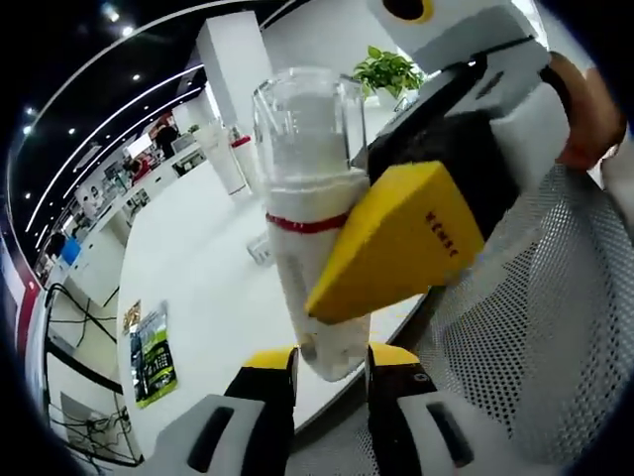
1. What is the depth value of the surface at <326, 283>, in meters?
Roughly 0.049 metres.
2. Report the point-to-point distance between the surface at <201, 373> and the surface at <178, 234>. Answer in meters.
Roughly 0.358 metres.
3. What distance is the surface at <178, 234> from the camera at, in meters?
Roughly 0.406 metres.
4. Distance between the surface at <177, 364> and the surface at <195, 154> please
Answer in meters.
Roughly 4.390 metres.
5. Depth estimate for the surface at <430, 312>, please. Answer in meters.
Roughly 0.184 metres.
6. Going by depth from the camera, is the surface at <195, 154> the nearer one relative to the surface at <165, 370>? Yes or no?
No.
